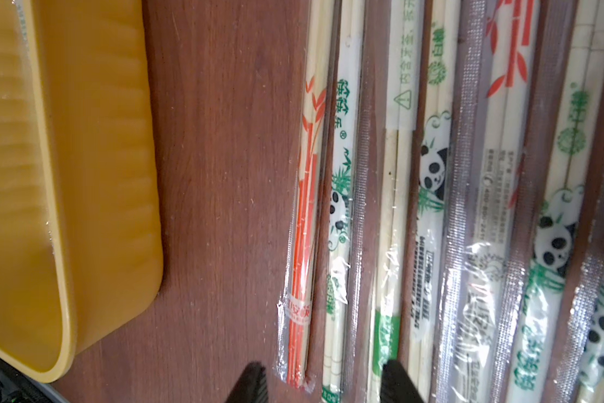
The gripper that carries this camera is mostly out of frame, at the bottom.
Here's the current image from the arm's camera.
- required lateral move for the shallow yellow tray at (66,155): left
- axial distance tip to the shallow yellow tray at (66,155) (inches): 3
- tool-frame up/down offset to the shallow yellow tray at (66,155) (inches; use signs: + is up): 1
